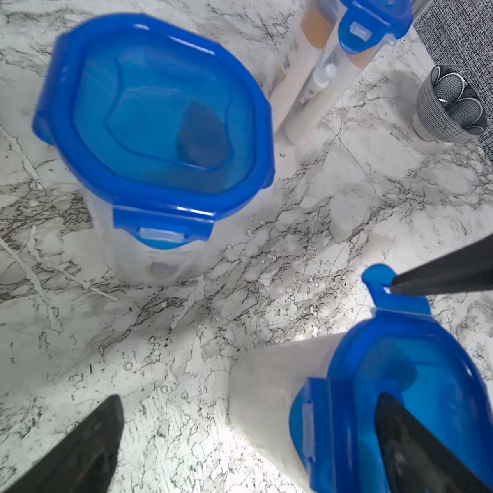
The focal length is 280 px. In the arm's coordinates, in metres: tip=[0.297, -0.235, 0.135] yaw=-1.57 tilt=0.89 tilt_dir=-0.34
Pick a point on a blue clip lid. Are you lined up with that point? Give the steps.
Blue clip lid: at (152, 115)
Spot straight below the gripper: (179, 382)
Offset right in the picture ≈ -0.041 m
Offset up in the picture ≈ 0.091 m
Picture right, in the arm's axes = (cos(yaw), sin(yaw)) = (cos(-1.57), sin(-1.57)) = (0.001, -1.000)
Picture up, in the arm's axes = (-sin(yaw), cos(yaw)) = (1.000, 0.001)
Move = offset right × picture right + offset up × picture up = -0.041 × (0.001, -1.000) + 0.091 × (1.000, 0.001) = (0.091, 0.041) m
Target = tip + move = (0.297, -0.235) + (0.091, 0.041) = (0.388, -0.194) m
Distance to move = √(0.091² + 0.041²) = 0.100 m
Lined up (within 0.02 m)? 0.100 ≥ 0.02, so no
